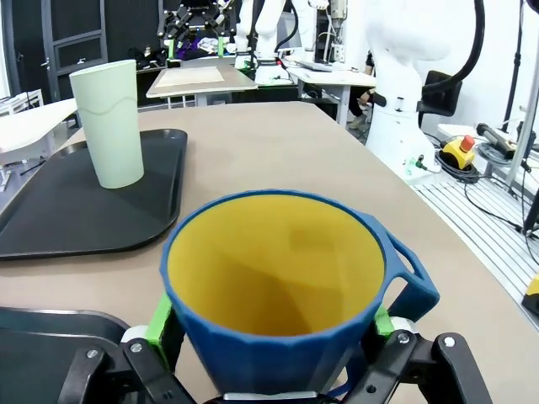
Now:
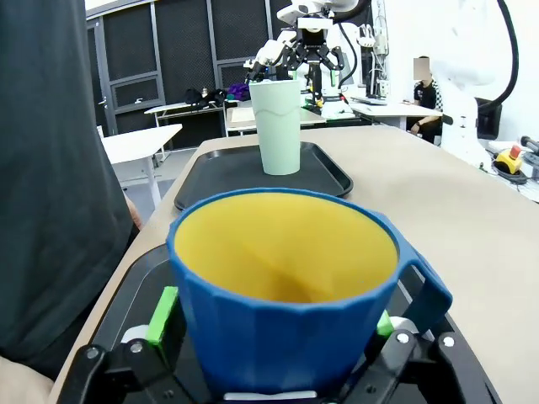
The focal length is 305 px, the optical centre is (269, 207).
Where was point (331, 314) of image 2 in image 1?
on the gripper
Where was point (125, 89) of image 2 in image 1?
[69, 49]
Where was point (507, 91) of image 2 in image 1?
[465, 69]
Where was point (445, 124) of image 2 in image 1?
[376, 106]
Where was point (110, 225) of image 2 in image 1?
out of view
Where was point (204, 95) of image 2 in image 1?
[146, 54]
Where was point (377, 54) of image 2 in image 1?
[334, 18]
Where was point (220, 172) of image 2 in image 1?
[58, 180]
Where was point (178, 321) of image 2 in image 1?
on the gripper
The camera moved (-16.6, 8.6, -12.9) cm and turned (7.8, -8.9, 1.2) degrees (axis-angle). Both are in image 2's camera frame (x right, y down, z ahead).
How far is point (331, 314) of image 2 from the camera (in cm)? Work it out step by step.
Match in image 1: it moves with the camera, so can't triangulate
Estimated depth ~ 6.8 cm
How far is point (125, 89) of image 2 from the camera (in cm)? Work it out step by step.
Match in image 1: (69, 49)
Lens distortion: too large to triangulate
Estimated depth ~ 422.6 cm
